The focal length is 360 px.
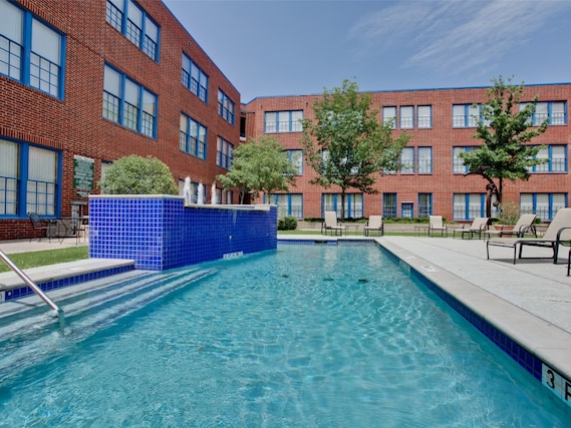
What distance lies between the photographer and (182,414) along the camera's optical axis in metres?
2.02

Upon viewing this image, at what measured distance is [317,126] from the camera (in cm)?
2214

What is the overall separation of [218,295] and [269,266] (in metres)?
2.79

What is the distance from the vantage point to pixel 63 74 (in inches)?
434

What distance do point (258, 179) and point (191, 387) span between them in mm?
17814

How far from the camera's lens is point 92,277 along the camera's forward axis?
497cm

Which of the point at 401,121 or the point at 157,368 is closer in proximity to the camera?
the point at 157,368

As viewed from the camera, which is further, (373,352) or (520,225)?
(520,225)

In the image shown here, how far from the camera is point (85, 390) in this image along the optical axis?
227 cm

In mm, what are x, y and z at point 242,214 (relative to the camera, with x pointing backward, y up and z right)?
(-9166, -1, -1090)

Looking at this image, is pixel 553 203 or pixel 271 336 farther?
pixel 553 203

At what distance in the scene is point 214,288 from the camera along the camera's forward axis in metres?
5.25

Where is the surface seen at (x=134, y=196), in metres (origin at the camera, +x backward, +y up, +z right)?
(-6.19, 0.29, -2.55)

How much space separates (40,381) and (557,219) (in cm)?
714

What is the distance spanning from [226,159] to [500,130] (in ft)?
54.5

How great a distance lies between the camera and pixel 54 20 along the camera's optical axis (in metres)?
10.6

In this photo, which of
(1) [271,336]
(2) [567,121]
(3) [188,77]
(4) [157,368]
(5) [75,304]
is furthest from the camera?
(2) [567,121]

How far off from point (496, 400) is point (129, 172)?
10.5 metres

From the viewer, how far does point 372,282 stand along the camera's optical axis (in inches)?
228

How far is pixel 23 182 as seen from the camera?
32.1 ft

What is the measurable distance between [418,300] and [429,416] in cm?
268

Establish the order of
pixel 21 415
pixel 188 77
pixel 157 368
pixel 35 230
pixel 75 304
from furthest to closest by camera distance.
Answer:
1. pixel 188 77
2. pixel 35 230
3. pixel 75 304
4. pixel 157 368
5. pixel 21 415

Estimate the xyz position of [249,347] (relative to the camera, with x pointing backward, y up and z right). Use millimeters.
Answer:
(-3003, -1110, -299)
